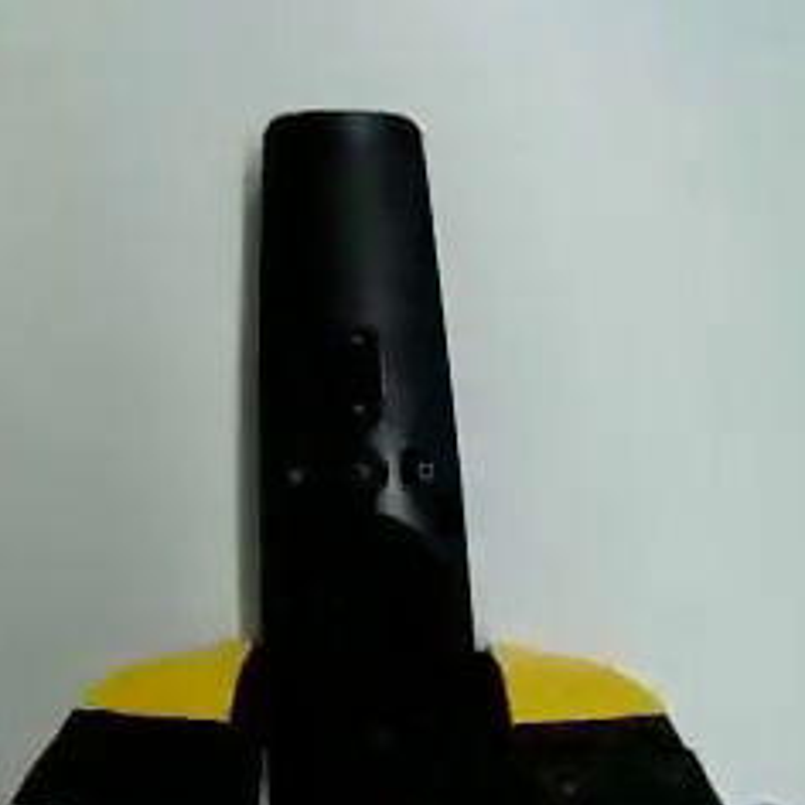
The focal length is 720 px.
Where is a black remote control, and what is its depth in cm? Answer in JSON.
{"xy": [373, 697], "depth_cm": 11.0}
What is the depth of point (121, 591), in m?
0.134
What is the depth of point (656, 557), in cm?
13.2
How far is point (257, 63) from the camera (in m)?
0.193
